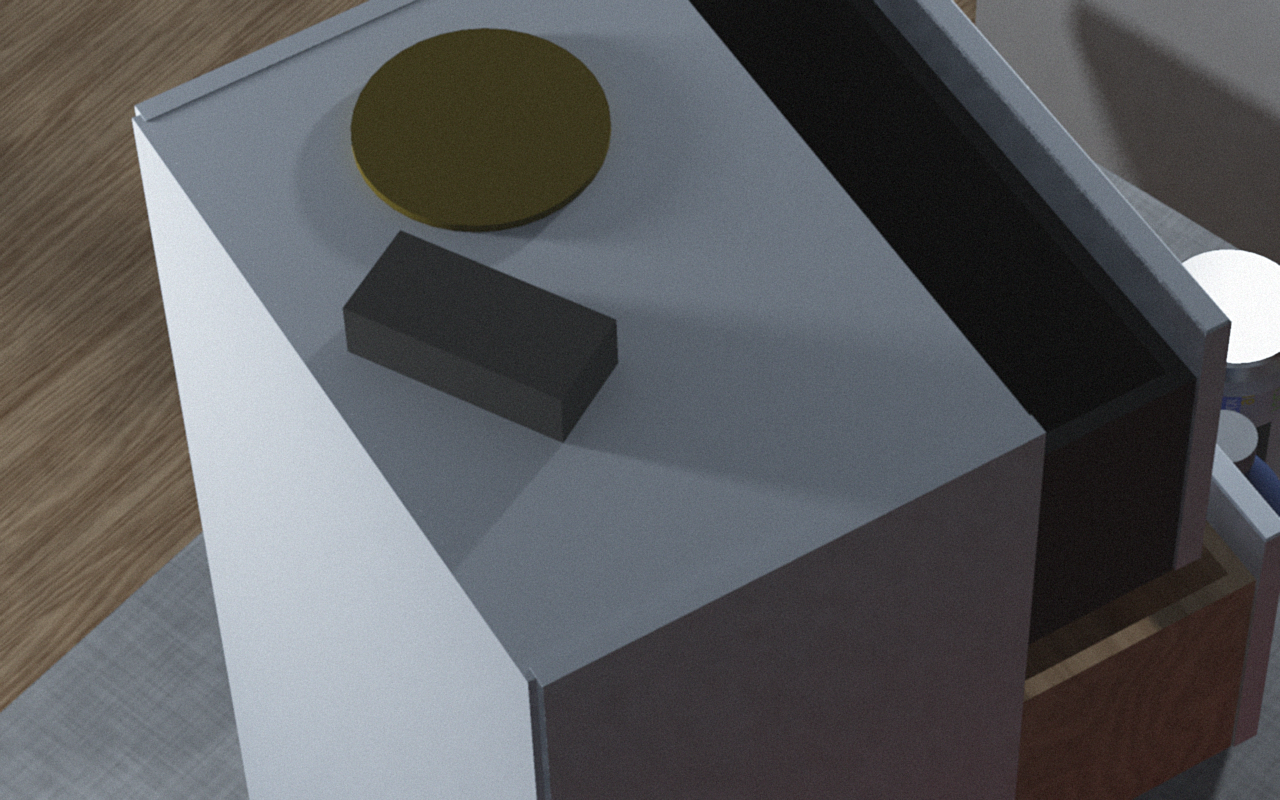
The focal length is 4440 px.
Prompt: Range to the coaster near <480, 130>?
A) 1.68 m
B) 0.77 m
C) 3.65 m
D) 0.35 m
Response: A) 1.68 m

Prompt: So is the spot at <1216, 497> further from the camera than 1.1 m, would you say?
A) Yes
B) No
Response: A) Yes

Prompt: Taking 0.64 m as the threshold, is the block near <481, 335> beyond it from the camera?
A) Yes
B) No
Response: A) Yes

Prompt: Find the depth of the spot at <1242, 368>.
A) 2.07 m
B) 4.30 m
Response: A) 2.07 m

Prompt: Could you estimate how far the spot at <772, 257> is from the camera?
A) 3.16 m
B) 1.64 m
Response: B) 1.64 m

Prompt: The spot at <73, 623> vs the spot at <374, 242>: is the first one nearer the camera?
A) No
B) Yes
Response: A) No

